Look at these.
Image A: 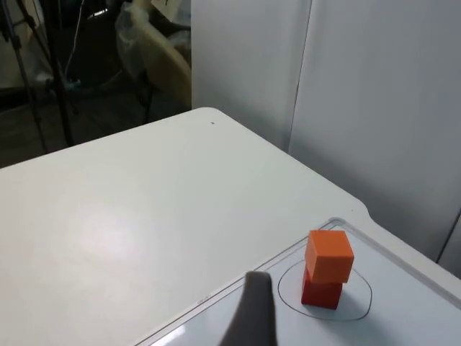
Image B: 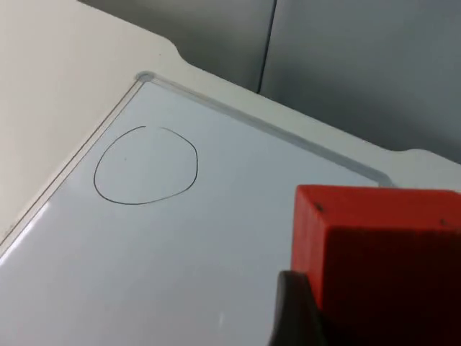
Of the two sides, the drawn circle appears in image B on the left.
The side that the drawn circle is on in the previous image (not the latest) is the right.
